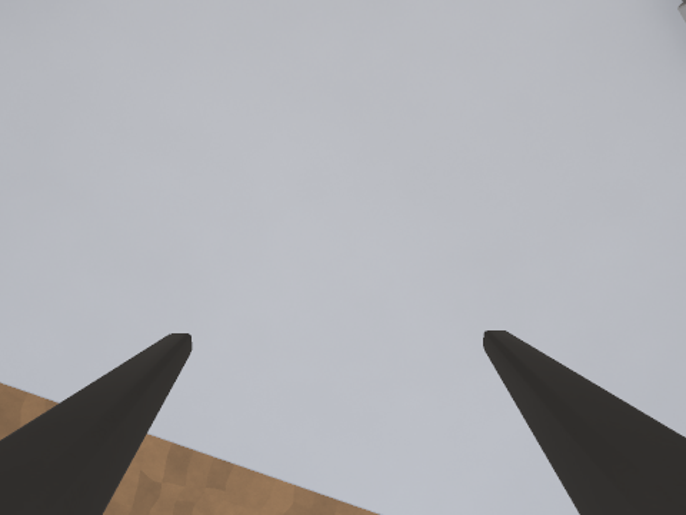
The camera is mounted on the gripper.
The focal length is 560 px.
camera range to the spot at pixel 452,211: 0.186 m
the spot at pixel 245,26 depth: 0.174 m
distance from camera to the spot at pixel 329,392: 0.202 m
